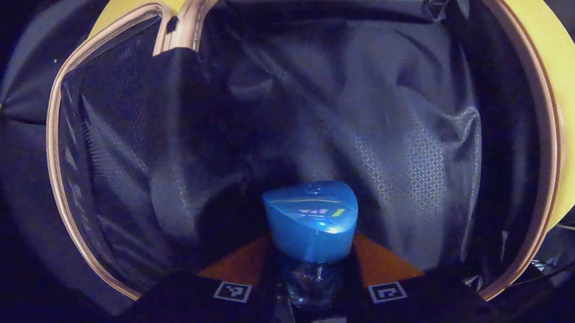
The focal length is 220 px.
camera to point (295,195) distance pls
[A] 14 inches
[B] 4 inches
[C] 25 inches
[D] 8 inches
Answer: [B] 4 inches
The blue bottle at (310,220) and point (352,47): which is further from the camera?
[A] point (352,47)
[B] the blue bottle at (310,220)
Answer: [A] point (352,47)
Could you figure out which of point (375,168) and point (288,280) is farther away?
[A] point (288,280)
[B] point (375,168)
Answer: [B] point (375,168)
